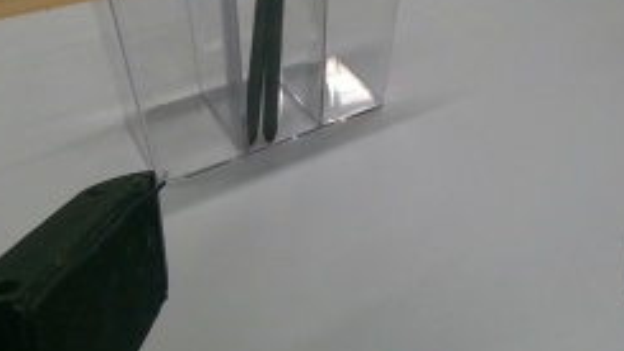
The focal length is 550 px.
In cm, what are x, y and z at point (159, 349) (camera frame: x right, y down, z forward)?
(-5.4, 6.1, 19.9)

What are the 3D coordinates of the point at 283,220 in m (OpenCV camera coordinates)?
(-0.012, 0.019, 0.242)

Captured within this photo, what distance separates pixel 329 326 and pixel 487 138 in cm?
13.7

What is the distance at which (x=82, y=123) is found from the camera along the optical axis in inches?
11.23

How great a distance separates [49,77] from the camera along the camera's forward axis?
1.025 feet

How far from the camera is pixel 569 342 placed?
0.662ft

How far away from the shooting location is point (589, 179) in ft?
0.863

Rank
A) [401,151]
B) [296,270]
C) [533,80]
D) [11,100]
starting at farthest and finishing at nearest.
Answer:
1. [533,80]
2. [11,100]
3. [401,151]
4. [296,270]

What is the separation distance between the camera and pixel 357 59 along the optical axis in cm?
26.5

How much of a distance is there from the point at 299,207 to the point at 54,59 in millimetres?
181

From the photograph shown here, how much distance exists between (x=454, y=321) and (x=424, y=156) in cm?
9.2

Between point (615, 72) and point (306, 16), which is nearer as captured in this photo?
point (306, 16)

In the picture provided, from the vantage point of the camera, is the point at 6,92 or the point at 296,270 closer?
the point at 296,270

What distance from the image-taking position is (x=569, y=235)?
23.8 centimetres

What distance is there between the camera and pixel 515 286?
219 mm

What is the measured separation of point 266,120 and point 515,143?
12.9cm

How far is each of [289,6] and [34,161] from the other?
0.141 meters

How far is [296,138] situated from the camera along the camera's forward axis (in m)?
0.280

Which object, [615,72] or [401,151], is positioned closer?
[401,151]

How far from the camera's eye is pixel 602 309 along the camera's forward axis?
212 mm

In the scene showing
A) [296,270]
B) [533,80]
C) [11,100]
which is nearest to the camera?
[296,270]

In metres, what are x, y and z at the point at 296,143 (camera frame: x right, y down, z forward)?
(-0.007, -0.016, 0.278)

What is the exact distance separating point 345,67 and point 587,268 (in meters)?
0.140
